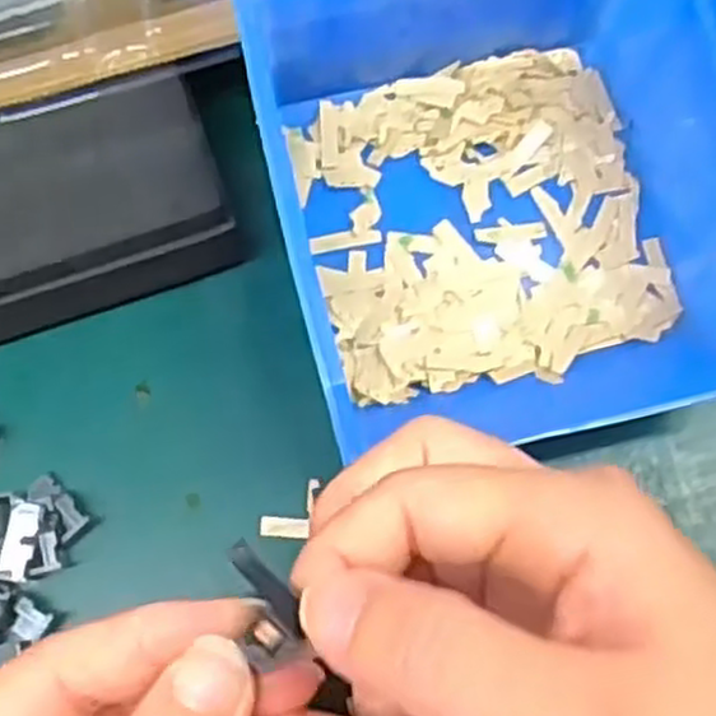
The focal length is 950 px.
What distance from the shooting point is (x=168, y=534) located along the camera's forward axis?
27.1 centimetres

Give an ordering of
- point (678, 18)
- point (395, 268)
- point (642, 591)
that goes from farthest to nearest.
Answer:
point (395, 268) > point (678, 18) > point (642, 591)

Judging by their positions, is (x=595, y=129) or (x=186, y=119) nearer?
(x=186, y=119)

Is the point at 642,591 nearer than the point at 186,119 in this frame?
Yes

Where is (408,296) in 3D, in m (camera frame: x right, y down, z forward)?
(0.015, -0.018, 0.284)

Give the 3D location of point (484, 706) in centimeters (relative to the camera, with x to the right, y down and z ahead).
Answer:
(2.0, 5.6, 15.0)

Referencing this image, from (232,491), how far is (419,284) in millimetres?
82

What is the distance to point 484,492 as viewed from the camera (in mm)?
179

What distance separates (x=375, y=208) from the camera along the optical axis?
0.957ft

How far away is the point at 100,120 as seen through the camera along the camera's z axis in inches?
10.61

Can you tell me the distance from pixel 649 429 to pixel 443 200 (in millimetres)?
91

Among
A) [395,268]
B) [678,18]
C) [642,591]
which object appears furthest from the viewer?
[395,268]

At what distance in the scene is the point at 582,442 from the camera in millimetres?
282

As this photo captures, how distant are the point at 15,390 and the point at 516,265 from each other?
15.4cm

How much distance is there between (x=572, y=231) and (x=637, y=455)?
0.070m

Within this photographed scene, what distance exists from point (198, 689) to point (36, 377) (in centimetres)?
13.7

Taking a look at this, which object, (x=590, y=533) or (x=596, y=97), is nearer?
(x=590, y=533)

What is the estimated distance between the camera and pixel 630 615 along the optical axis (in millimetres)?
163

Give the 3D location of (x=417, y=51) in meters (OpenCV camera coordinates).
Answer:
(0.018, -0.094, 0.299)

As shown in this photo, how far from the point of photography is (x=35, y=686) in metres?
0.175

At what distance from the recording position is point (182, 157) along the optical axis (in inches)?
10.48

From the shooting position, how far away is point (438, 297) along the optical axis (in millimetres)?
283

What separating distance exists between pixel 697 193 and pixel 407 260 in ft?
0.273
